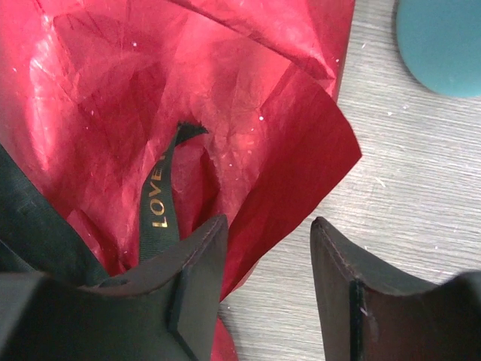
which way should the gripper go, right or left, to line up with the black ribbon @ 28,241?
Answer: Left
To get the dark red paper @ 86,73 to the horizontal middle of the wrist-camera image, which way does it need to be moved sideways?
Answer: Right
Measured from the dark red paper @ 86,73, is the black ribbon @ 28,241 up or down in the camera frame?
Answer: Down
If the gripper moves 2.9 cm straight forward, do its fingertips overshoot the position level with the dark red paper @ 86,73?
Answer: No
